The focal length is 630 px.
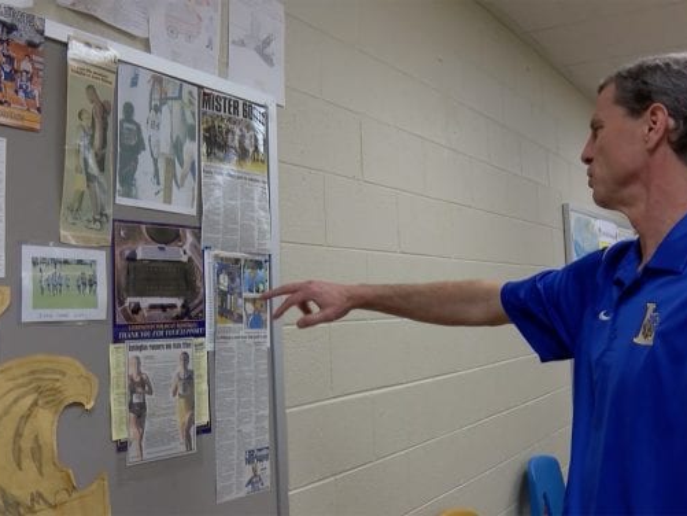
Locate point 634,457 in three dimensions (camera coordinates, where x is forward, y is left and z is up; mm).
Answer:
(1002, -472, -324)

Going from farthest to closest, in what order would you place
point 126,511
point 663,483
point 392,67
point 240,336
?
1. point 392,67
2. point 240,336
3. point 126,511
4. point 663,483

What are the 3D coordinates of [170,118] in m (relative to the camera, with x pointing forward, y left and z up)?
(1.32, 0.36, 0.29)

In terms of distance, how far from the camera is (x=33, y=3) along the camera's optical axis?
1128 mm

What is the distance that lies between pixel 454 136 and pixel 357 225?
78 cm

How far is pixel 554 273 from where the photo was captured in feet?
4.72

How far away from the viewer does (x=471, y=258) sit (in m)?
2.44

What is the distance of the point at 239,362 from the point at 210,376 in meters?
0.08

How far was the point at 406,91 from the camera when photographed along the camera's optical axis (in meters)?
2.13

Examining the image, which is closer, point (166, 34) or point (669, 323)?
point (669, 323)

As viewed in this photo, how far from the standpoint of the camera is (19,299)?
107 centimetres

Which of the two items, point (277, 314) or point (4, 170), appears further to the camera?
point (277, 314)

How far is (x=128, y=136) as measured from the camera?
124cm

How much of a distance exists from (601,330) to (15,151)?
1.09 metres

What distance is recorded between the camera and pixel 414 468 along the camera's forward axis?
78.5 inches

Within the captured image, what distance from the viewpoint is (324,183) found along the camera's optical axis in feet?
5.68

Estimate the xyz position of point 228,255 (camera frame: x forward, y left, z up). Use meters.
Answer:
(1.41, 0.26, 0.00)

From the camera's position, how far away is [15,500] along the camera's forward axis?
1.03 meters

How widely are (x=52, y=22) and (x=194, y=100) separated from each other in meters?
0.31

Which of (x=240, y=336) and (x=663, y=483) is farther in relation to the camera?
(x=240, y=336)

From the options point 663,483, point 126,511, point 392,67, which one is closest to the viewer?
point 663,483

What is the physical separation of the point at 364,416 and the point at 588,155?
95cm

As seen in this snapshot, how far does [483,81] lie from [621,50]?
3.88ft
